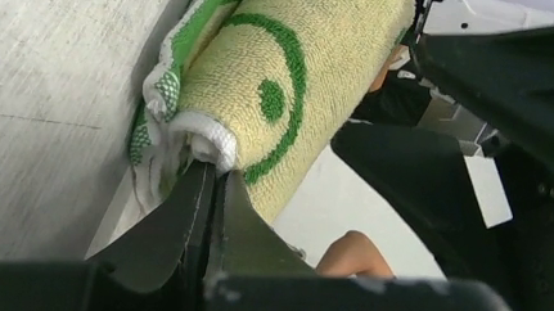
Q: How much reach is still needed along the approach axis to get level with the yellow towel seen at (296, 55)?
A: about 3.2 cm
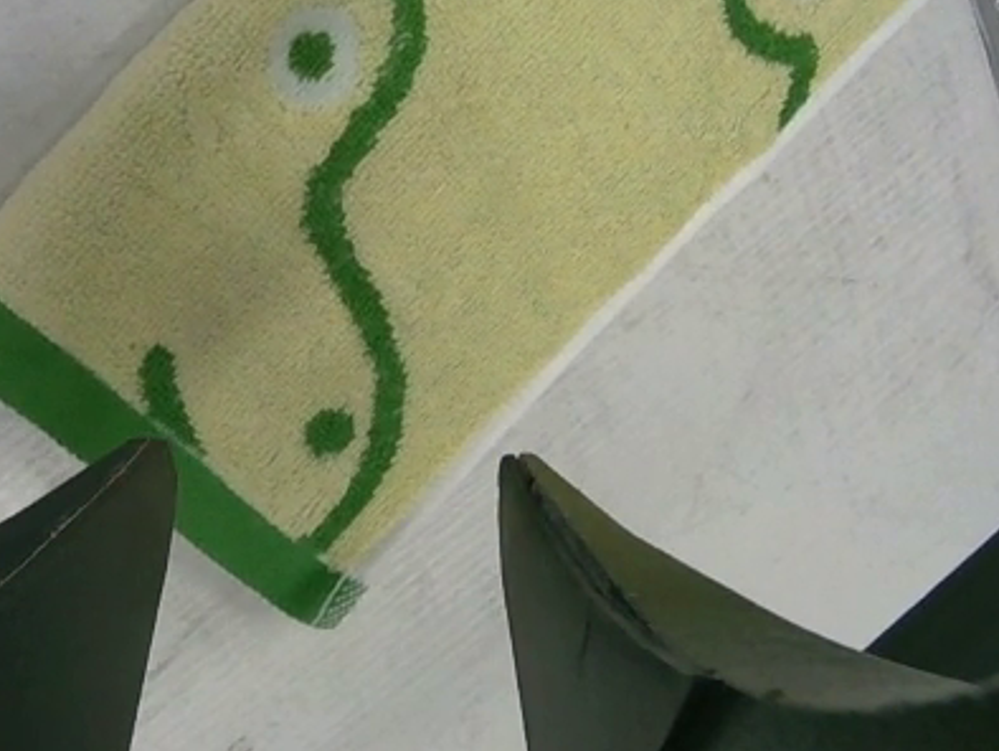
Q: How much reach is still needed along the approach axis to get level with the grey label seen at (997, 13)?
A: about 15.8 cm
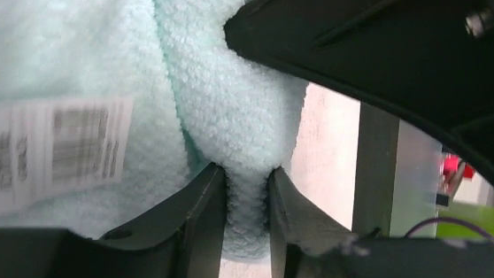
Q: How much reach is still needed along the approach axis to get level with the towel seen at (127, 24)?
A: about 2.1 cm
